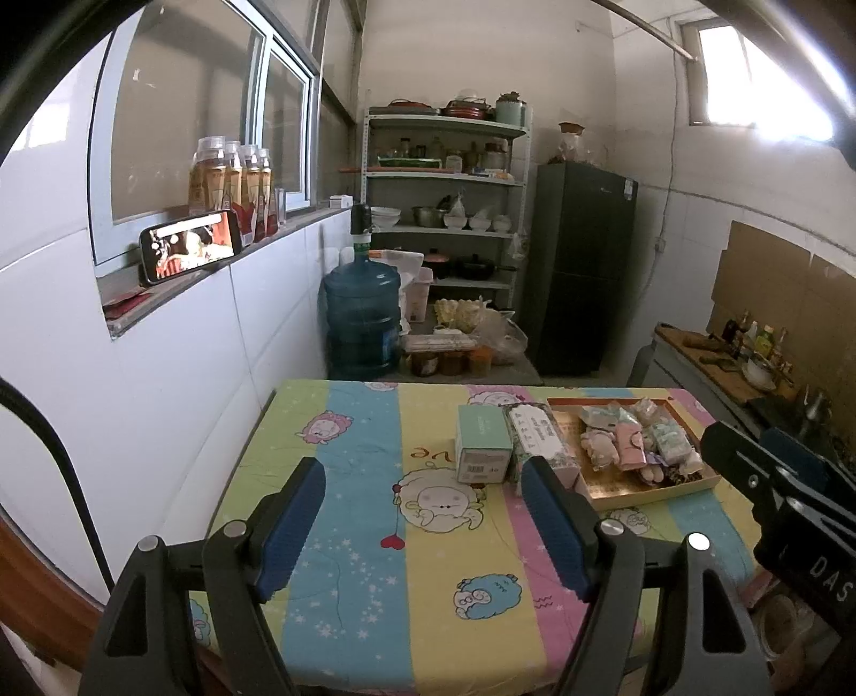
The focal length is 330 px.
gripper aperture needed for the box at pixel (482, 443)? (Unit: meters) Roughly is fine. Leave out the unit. 0.07
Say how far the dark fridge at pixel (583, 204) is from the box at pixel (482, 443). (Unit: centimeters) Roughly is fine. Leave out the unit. 186
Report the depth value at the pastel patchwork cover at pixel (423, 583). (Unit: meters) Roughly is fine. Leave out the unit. 0.30
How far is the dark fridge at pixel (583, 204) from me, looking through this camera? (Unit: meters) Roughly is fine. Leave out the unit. 1.61
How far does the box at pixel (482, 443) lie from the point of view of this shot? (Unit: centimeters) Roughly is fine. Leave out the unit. 40
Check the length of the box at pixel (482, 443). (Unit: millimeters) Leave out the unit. 109
